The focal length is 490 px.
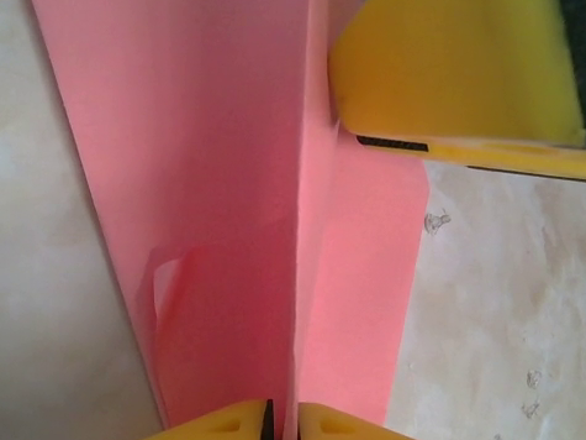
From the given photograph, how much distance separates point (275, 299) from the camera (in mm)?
99

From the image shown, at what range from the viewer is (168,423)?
8.7 centimetres

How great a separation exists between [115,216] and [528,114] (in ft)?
0.226

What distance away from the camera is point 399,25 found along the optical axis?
70 mm

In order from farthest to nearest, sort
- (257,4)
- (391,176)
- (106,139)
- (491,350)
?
(491,350) → (391,176) → (257,4) → (106,139)

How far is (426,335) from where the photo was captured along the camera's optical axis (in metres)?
0.139

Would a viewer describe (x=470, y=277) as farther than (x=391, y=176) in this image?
Yes

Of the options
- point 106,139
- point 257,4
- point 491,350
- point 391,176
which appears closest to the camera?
point 106,139

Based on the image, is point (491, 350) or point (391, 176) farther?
point (491, 350)

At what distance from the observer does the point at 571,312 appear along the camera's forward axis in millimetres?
199

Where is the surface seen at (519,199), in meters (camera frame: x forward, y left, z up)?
(0.190, -0.088, 0.008)

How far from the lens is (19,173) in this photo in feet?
0.265

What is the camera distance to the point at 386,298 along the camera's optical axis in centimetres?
12.8

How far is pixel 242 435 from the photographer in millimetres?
74

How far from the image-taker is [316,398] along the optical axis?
0.107m

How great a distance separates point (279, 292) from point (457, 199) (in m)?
0.087

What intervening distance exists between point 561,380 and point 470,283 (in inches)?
2.60

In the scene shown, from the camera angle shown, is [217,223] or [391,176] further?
[391,176]

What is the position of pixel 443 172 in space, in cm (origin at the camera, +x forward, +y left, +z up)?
(16.0, -4.9, 1.5)

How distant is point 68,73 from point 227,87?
32 millimetres

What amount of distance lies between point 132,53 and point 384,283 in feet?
0.265

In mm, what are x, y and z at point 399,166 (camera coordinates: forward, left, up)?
(139, -30, 15)

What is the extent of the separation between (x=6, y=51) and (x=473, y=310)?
14.2cm
